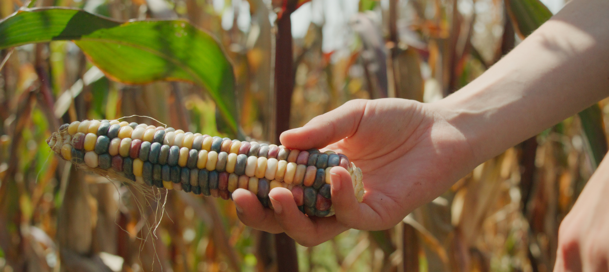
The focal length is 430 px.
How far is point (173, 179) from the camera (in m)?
0.276
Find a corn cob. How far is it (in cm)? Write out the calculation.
Position in the image: (203, 161)
Opposite edges: (47, 139), (361, 186)
Apparent size = sqrt((361 - 47)^2 + (186 - 139)^2) = 317 px
Real size: about 20.0 cm
Depth = focal length * real size / apparent size = 430 * 20.0 / 317 = 27.1 cm
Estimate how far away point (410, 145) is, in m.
0.342
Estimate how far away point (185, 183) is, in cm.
27.6
